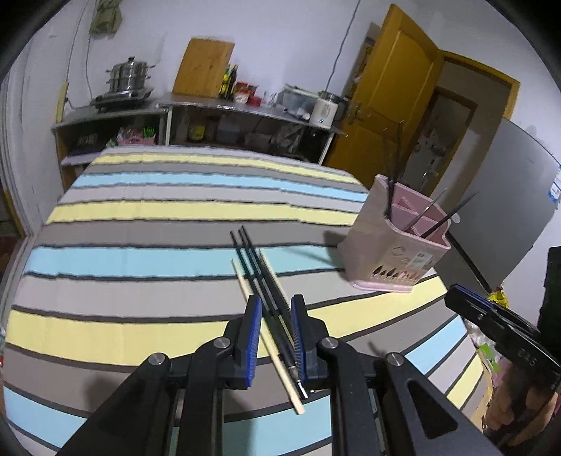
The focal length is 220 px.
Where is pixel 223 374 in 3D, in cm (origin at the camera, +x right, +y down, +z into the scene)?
(-1.9, 4.5, 6.4)

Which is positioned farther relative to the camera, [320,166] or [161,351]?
[320,166]

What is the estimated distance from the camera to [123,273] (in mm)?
203

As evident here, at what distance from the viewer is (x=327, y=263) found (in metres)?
0.318

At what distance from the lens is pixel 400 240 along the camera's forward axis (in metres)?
0.241

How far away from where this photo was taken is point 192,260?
25.2cm

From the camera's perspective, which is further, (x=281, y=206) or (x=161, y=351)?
(x=281, y=206)

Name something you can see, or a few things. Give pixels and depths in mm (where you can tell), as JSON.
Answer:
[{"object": "fridge", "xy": [505, 196]}, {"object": "wooden door", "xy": [389, 87], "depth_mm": 1132}, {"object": "stacked steamer pot", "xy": [129, 75]}, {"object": "steel counter", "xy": [245, 108], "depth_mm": 1039}]

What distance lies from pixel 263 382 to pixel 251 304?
118mm

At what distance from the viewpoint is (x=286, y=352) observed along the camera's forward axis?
0.201m

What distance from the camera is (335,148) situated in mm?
1438

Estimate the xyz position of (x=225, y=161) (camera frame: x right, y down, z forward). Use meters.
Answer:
(-0.123, -0.199, 0.473)

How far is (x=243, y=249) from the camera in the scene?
0.952ft

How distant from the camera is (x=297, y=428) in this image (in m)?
0.145

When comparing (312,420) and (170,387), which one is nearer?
(170,387)

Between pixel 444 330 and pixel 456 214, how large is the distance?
0.926 meters

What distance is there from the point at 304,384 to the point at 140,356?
172 millimetres

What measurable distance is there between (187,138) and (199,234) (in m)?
1.300
